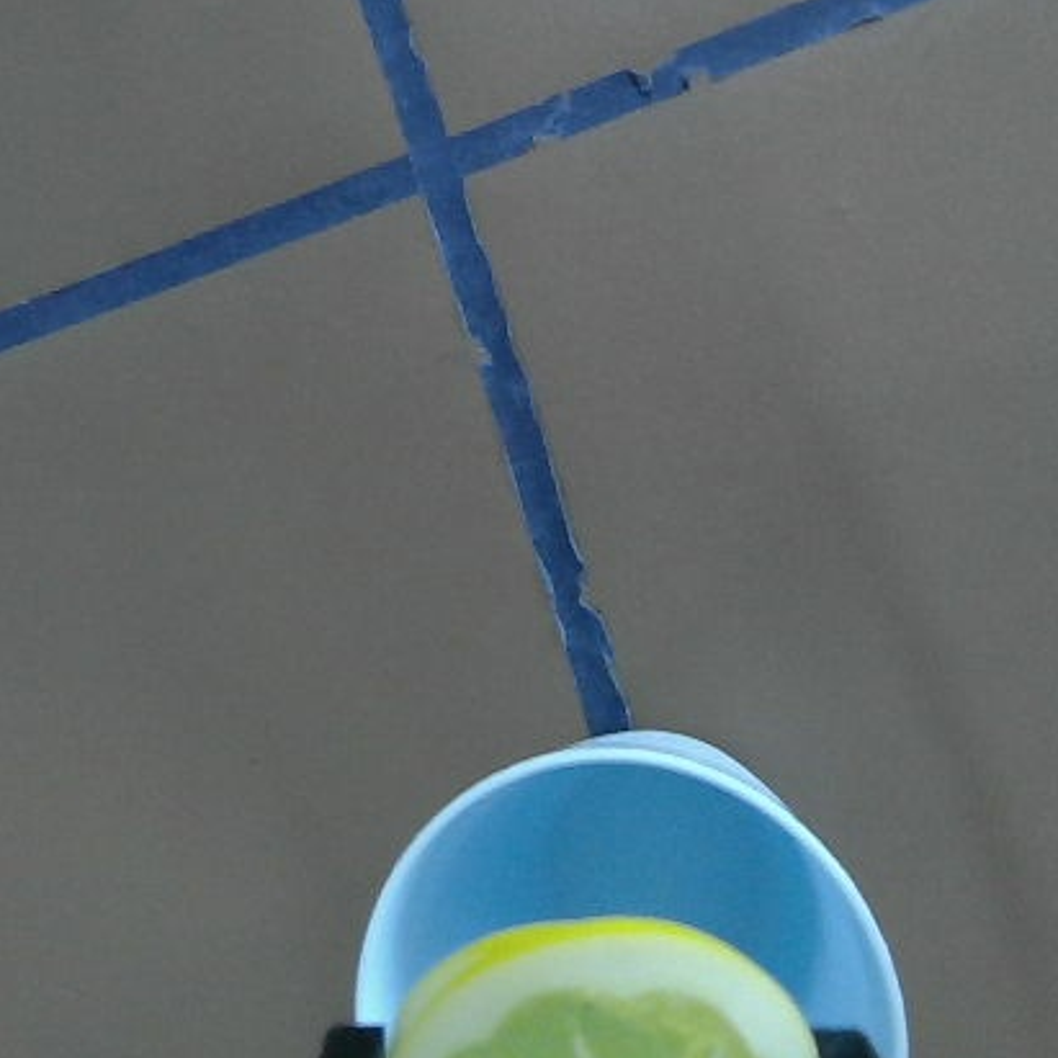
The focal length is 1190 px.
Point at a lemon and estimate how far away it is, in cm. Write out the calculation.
Position in the image: (598, 987)
Endpoints: (415, 989), (781, 989)
Span in pixels = 781 - 415 = 366 px
True span ≈ 4.2 cm
Distance from the camera = focal length × true span / span in pixels = 1190 × 4.2 / 366 = 13.7 cm
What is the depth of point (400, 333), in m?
0.268
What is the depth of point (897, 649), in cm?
24.3
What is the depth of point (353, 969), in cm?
26.0
